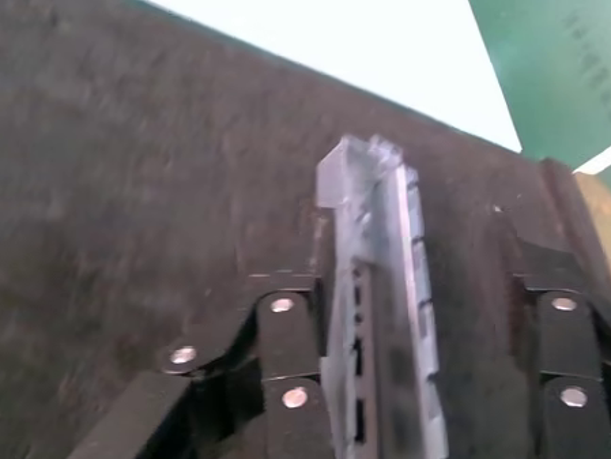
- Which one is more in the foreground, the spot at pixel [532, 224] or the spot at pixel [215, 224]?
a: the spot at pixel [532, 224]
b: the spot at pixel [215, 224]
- b
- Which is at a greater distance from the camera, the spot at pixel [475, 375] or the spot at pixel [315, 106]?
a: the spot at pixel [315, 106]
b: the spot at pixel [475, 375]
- a
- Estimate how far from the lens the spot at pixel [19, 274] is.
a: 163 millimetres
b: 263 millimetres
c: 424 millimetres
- a
